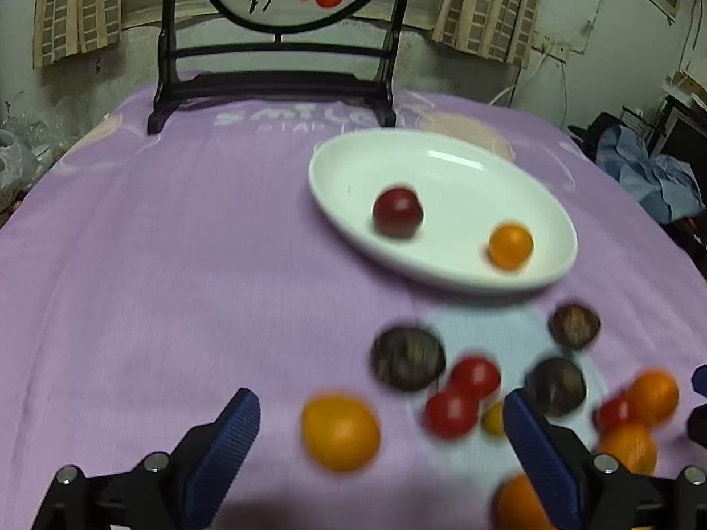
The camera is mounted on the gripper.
[request] Which direction on screen, down or up, brings the black-framed round painted screen located at [289, 20] to the white plate located at [551, 203]?
[reply] down
[request] Imagine the robot picked up the black-framed round painted screen located at [289, 20] and placed it at the dark red plum located at [397, 212]. Would it have moved the object closer to the camera or farther from the camera?
[reply] closer
[request] For moving the black-framed round painted screen located at [289, 20] to the small orange located at [510, 245], state the direction in the image: up or down.
[reply] down
[request] Is the dark red plum located at [397, 212] too wide to fit between gripper fingers opened all the way to 0.08 m? Write 1 for yes and 0 for no.
[reply] 0
[request] Imagine someone sliding the black-framed round painted screen located at [289, 20] over to the small orange located at [510, 245]. Right or left, in the image?
[reply] right
